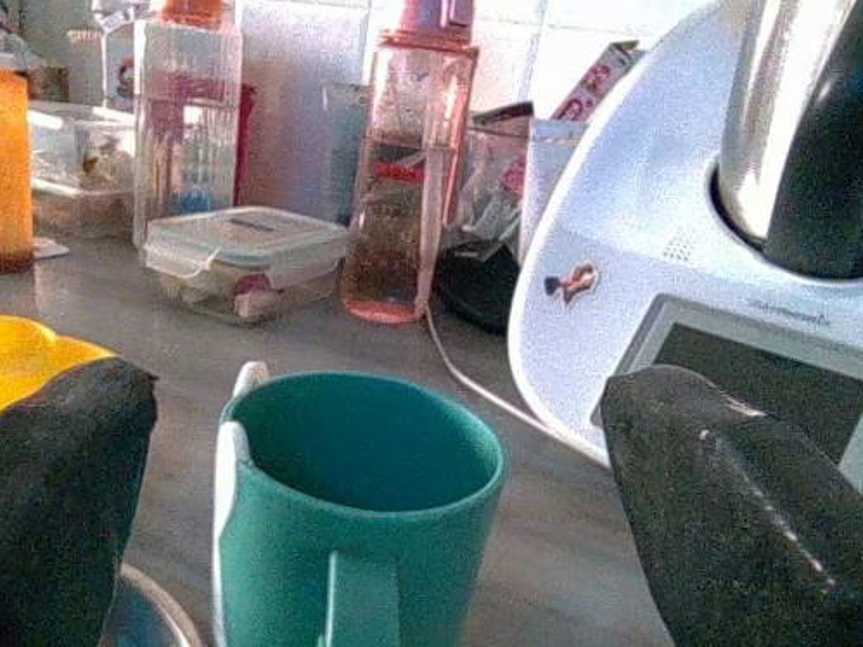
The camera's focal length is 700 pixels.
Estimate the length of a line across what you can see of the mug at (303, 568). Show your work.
Real size ≈ 7.3 cm
Endpoints: (213, 544), (466, 613)
Size in pixels = √((466 - 213)² + (613 - 544)²) = 262 px
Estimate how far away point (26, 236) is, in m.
0.562
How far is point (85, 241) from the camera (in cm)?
68.0
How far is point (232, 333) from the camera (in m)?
0.506
